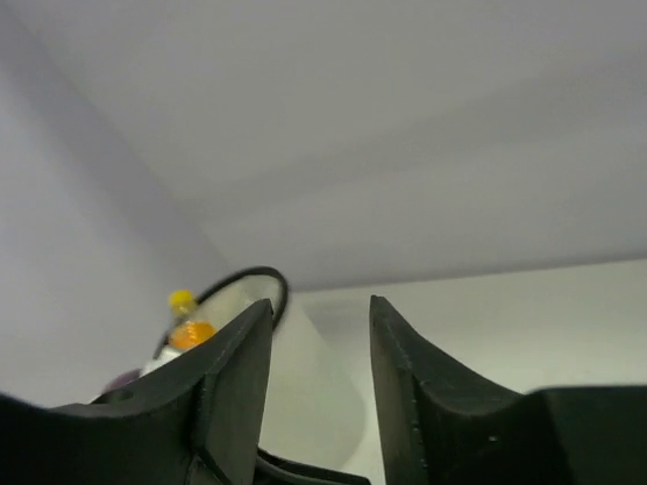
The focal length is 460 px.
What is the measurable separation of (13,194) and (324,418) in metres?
0.60

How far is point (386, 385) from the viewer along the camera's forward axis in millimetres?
94

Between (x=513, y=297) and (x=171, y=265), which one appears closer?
(x=513, y=297)

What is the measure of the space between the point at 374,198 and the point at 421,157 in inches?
4.49

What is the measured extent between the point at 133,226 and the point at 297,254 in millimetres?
318

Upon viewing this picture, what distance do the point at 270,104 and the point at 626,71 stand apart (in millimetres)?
449

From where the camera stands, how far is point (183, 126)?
0.79 metres

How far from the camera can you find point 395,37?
543 mm

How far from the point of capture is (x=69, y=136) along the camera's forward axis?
0.82 meters

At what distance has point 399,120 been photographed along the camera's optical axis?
2.007ft

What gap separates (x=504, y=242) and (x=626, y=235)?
0.513 feet

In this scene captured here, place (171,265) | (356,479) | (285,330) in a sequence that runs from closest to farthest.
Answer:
(356,479), (285,330), (171,265)

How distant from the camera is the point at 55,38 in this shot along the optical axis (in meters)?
0.77

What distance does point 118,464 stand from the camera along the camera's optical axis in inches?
2.04

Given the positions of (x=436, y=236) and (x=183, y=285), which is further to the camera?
(x=183, y=285)

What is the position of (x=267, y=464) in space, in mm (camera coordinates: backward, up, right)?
(-255, -124, -32)

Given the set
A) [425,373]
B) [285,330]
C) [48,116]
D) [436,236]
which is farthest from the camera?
[48,116]

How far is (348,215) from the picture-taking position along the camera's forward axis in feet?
2.53

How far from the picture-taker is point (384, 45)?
21.83 inches

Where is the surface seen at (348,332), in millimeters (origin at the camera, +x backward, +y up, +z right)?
(-806, -157, 44)

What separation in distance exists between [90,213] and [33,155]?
5.00 inches

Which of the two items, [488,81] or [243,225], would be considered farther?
[243,225]

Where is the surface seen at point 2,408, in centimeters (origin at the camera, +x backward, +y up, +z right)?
(-3.5, -1.3, -2.4)
